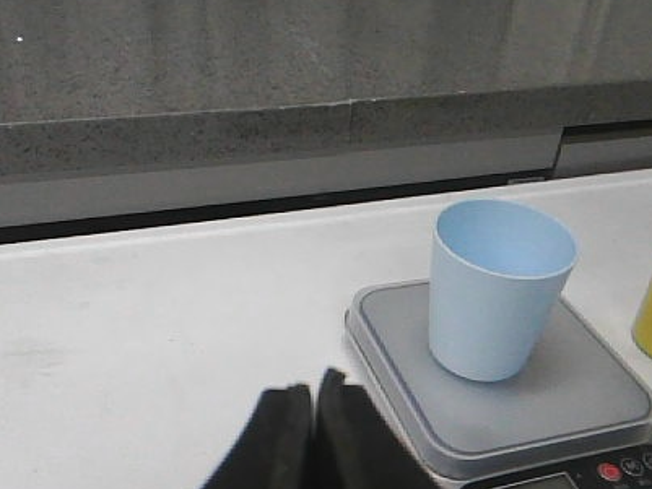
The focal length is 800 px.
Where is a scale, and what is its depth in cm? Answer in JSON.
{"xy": [558, 454], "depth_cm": 42.3}
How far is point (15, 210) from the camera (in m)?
0.57
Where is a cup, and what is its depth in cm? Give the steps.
Position in the image: (503, 257)
Opposite edges: (446, 368), (523, 204)
Size in pixels = √((523 - 446)² + (368 - 204)²) = 181 px
Physical size ≈ 10.1 cm
Distance from the camera = focal length × physical size / size in pixels = 800 × 10.1 / 181 = 44.6 cm
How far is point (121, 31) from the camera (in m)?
0.69
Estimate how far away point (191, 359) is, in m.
0.50
